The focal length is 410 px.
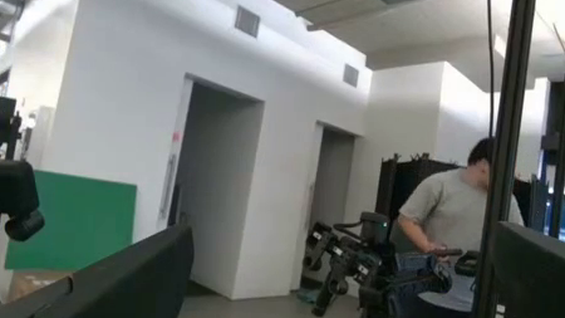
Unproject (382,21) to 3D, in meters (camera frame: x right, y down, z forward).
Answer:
(1.029, -1.397, 4.156)

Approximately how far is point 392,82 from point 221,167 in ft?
7.15

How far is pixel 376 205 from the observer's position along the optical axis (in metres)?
4.39

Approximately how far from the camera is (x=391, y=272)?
940mm

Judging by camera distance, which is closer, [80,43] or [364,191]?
[80,43]

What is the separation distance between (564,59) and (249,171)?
3.25m

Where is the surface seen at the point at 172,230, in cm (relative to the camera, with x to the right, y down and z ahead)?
(-2.6, 1.7, 10.0)

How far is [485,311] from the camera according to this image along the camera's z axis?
2.378 ft

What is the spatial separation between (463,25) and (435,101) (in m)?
0.80

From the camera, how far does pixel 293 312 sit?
3.88m

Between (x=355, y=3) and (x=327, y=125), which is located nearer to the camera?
(x=355, y=3)

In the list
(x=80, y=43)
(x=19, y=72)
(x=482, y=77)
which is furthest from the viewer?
(x=482, y=77)

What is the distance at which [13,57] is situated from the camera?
13.762 feet

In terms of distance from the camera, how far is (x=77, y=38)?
129.05 inches

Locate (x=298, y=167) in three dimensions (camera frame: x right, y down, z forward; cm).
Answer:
(18.0, 9.9, 441.4)

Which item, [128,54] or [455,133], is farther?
[455,133]

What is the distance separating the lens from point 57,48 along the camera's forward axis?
133.55 inches

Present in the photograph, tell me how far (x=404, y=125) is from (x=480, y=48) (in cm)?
111.1

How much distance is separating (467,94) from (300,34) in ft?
6.62

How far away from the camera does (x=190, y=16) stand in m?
3.79

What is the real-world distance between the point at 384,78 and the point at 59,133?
11.073 ft

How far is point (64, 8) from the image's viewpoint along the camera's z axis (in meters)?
3.46

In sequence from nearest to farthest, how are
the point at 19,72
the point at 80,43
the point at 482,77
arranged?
the point at 80,43, the point at 19,72, the point at 482,77
